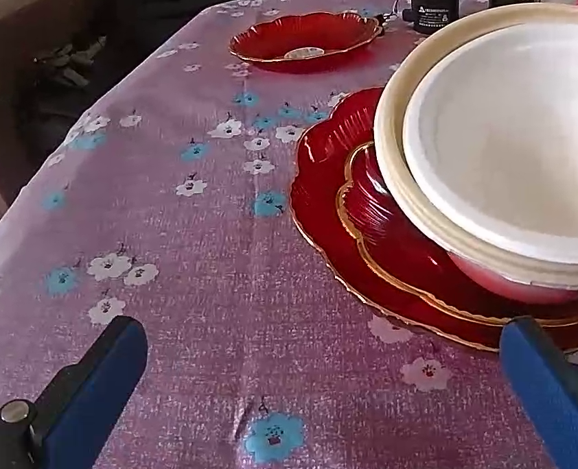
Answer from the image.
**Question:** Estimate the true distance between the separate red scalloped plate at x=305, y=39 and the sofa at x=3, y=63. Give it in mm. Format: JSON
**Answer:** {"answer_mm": 1105}

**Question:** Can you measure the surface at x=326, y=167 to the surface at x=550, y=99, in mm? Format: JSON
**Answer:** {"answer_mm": 115}

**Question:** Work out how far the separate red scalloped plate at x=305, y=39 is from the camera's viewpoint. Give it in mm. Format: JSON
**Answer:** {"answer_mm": 455}

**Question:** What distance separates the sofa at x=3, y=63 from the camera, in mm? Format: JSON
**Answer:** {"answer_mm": 1008}

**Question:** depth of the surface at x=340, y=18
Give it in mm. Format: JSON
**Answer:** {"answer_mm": 446}

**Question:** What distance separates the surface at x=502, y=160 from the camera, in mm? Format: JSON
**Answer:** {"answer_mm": 159}

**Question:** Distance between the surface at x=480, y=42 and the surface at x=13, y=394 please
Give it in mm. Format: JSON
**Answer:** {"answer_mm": 284}

